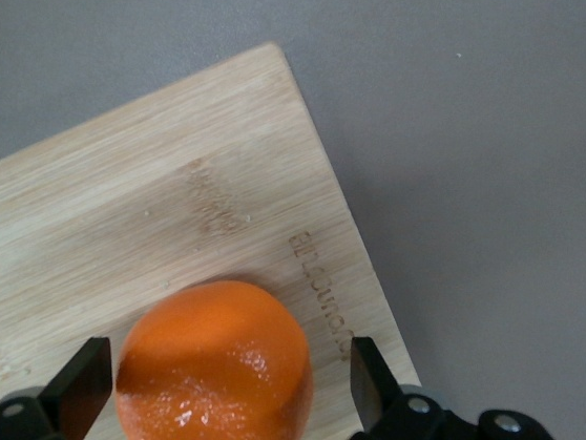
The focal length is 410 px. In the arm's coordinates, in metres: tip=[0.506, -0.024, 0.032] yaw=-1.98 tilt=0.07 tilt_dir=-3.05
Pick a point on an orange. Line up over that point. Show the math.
Orange: pixel (215, 360)
Where the gripper would land: (231, 346)
Offset right in the image ≈ -0.004 m
Offset up in the image ≈ 0.008 m (measured in the arm's xy plane; from this camera angle, the point appears below the landing spot)
Image right, in the arm's axes = (cos(yaw), sin(yaw)) = (cos(-1.98), sin(-1.98)) = (-0.398, -0.917)
Image up, in the arm's axes = (-sin(yaw), cos(yaw)) = (0.917, -0.398)
Move = offset right * image right + offset up * image up = -0.004 * (-0.398, -0.917) + 0.008 * (0.917, -0.398) = (0.009, 0.000) m
New position = tip + move = (0.506, -0.024) + (0.009, 0.000) = (0.515, -0.024) m
Distance to move = sqrt(0.009^2 + 0.000^2) = 0.009 m
Lined up before the move (within 0.02 m)? 0.009 < 0.02, so yes
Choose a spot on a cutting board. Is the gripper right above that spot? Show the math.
Cutting board: pixel (202, 182)
Where the gripper would land: (231, 346)
Offset right in the image ≈ -0.013 m
Offset up in the image ≈ 0.064 m
Image right, in the arm's axes = (cos(yaw), sin(yaw)) = (cos(-1.98), sin(-1.98)) = (-0.398, -0.917)
Image up, in the arm's axes = (-sin(yaw), cos(yaw)) = (0.917, -0.398)
Move = offset right * image right + offset up * image up = -0.013 * (-0.398, -0.917) + 0.064 * (0.917, -0.398) = (0.064, -0.014) m
New position = tip + move = (0.506, -0.024) + (0.064, -0.014) = (0.570, -0.038) m
Distance to move = sqrt(0.064^2 + (-0.014)^2) = 0.066 m
Lined up (within 0.02 m)? 0.066 >= 0.02, so no
